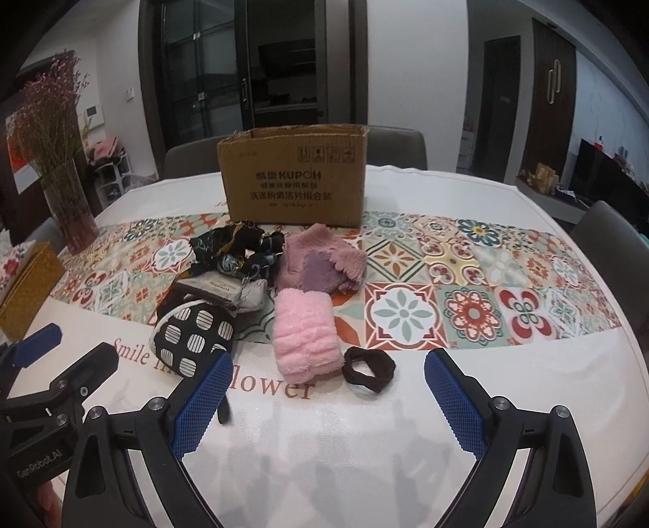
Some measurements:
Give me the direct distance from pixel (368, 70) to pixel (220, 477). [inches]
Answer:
About 63.6 in, straight-line.
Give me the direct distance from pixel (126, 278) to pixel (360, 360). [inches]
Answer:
About 15.8 in, straight-line.
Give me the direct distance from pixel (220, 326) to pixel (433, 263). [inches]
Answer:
About 11.2 in, straight-line.
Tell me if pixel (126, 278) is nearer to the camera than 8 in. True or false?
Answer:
False
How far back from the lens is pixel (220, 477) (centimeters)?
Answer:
It's roughly 14.5 cm from the lens.
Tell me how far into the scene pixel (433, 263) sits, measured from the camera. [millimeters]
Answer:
It's about 334 mm away.
